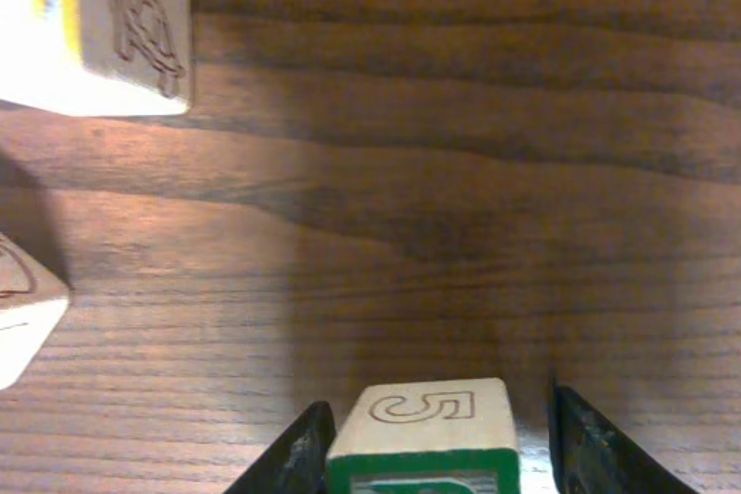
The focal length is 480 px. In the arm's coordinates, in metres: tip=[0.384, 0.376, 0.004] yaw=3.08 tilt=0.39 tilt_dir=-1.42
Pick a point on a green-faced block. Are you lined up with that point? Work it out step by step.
Green-faced block: at (424, 421)
Spot straight below the gripper: (430, 439)
Gap right in the image ~ 0.000 m
Gap up in the image ~ 0.008 m
Image right, in the arm's axes = (cos(yaw), sin(yaw)) = (cos(3.08), sin(3.08)) = (-0.998, 0.062)
Image up, in the arm's axes = (-sin(yaw), cos(yaw)) = (-0.062, -0.998)
Move = gap right * image right + gap up * image up = 0.000 * (-0.998, 0.062) + 0.008 * (-0.062, -0.998) = (0.000, -0.008) m
Goal = tip + move = (0.384, 0.376) + (0.000, -0.008) = (0.384, 0.368) m
Distance to move = sqrt(0.000**2 + (-0.008)**2) = 0.008 m
Lined up (within 0.02 m)? 0.008 < 0.02, so yes
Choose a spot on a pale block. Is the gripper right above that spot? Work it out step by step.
Pale block: at (83, 53)
Spot straight below the gripper: (430, 439)
Gap right in the image ~ -0.051 m
Gap up in the image ~ 0.067 m
Image right, in the arm's axes = (cos(yaw), sin(yaw)) = (cos(3.08), sin(3.08)) = (-0.998, 0.062)
Image up, in the arm's axes = (-sin(yaw), cos(yaw)) = (-0.062, -0.998)
Move = gap right * image right + gap up * image up = -0.051 * (-0.998, 0.062) + 0.067 * (-0.062, -0.998) = (0.047, -0.070) m
Goal = tip + move = (0.384, 0.376) + (0.047, -0.070) = (0.431, 0.306) m
Distance to move = sqrt(0.047**2 + (-0.070)**2) = 0.084 m
Lined up (within 0.02 m)? 0.084 >= 0.02, so no
